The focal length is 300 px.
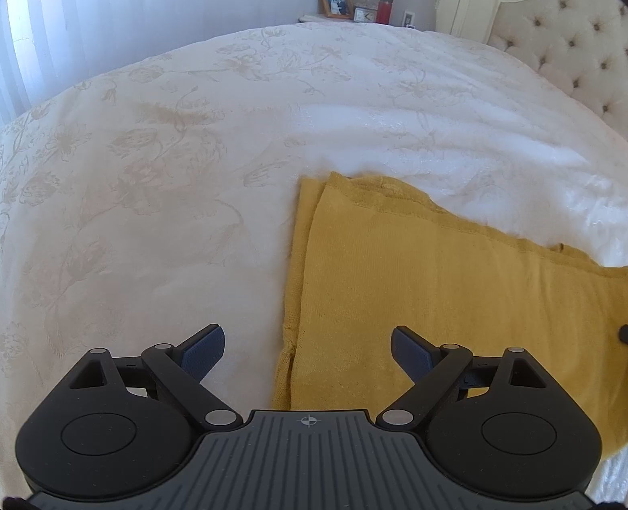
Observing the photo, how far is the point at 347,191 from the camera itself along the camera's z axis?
0.260 m

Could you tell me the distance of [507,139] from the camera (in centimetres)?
37.1

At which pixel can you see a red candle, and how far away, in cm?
[384, 10], 94.5 cm

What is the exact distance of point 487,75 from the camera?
1.963ft

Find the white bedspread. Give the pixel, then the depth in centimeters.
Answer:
[150,193], 24.0 centimeters

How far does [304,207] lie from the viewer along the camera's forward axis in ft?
0.795

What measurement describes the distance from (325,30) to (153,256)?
58.7 centimetres

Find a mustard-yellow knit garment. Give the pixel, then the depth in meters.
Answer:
[452,297], 0.219 meters

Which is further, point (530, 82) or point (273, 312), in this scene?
point (530, 82)

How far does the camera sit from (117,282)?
190 millimetres

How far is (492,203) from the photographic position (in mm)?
285

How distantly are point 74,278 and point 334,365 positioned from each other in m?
0.212

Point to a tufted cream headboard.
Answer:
[572,53]

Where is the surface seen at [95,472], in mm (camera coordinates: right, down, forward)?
(-42, 42, 34)

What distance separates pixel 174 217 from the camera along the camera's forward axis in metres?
0.228

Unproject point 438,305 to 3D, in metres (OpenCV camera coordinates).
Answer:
(0.095, 0.039, 0.213)

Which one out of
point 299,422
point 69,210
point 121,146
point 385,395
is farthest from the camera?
point 121,146

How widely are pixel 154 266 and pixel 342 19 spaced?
1.512 meters

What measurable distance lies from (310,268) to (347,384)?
8.6 cm

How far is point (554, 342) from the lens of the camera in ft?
0.665

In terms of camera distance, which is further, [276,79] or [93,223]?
[276,79]
